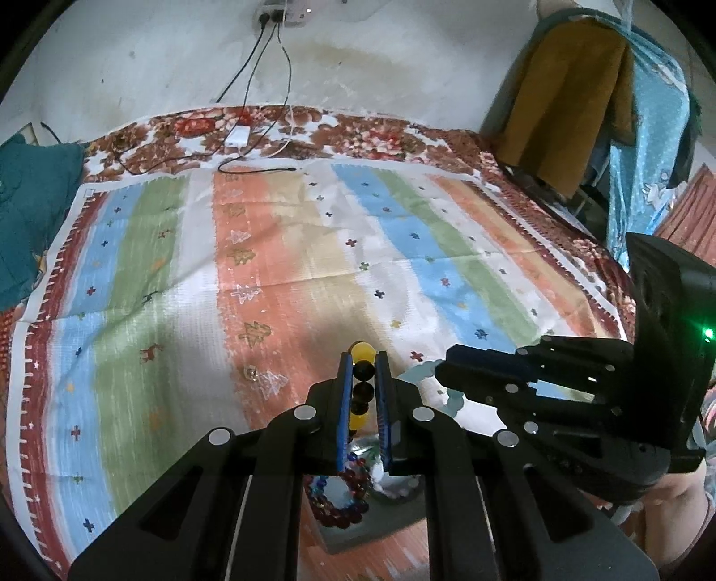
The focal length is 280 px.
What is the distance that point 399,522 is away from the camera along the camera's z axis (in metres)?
0.205

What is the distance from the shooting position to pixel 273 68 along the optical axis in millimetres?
657

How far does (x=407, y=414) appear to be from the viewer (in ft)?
0.257

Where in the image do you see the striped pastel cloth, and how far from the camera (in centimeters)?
(287,268), 40.2 centimeters

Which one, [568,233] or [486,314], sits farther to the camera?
[568,233]

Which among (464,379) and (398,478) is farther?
(398,478)

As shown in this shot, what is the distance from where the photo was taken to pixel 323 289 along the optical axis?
0.395 meters

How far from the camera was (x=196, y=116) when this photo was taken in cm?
64.1

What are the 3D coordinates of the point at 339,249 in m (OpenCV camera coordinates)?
(-0.039, -0.078, 0.457)

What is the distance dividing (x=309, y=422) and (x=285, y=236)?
410 mm

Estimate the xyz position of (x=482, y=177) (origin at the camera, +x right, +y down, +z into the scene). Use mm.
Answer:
(495, -489, 992)

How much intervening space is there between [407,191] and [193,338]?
619 mm

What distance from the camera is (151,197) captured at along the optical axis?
432mm

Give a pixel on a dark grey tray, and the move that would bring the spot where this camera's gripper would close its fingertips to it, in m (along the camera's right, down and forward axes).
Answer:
(358, 528), offset (-0.004, 0.190, 0.064)

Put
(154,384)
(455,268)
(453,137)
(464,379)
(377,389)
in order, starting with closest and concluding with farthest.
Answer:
(377,389)
(464,379)
(154,384)
(455,268)
(453,137)

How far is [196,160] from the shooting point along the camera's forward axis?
0.563 meters

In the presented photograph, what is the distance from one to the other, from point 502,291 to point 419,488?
16.30 inches

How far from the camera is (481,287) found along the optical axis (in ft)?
1.636

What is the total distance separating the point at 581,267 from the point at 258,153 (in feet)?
3.487
